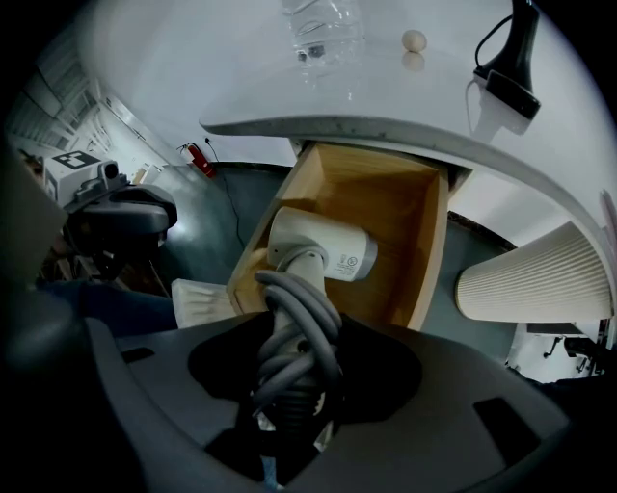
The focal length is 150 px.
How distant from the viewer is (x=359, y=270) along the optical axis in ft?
0.462

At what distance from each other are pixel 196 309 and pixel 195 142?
2023mm

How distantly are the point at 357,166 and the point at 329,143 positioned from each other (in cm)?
6.1

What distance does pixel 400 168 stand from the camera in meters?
0.192

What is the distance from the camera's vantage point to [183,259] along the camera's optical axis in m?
1.209

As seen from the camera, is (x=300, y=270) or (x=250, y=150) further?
(x=250, y=150)

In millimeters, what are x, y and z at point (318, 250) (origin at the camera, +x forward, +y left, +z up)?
(130, -9, -5)

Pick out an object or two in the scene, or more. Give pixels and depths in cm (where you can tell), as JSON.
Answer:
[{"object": "open wooden drawer", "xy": [411, 197], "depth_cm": 23.2}, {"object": "white hair dryer", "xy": [320, 250], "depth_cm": 13.1}, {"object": "ribbed white pedestal", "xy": [539, 285]}]

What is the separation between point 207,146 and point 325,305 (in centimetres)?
195.0

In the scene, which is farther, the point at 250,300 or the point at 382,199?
the point at 382,199

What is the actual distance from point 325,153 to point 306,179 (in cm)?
6.1

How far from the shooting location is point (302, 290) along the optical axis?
85 mm

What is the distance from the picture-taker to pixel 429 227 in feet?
0.539

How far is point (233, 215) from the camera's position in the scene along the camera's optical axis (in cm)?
120.6

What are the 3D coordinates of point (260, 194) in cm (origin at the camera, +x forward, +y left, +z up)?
(119.5, 41.3, 43.5)

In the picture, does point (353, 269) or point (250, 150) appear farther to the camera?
point (250, 150)

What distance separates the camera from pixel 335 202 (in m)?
0.287

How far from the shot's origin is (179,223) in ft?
4.753
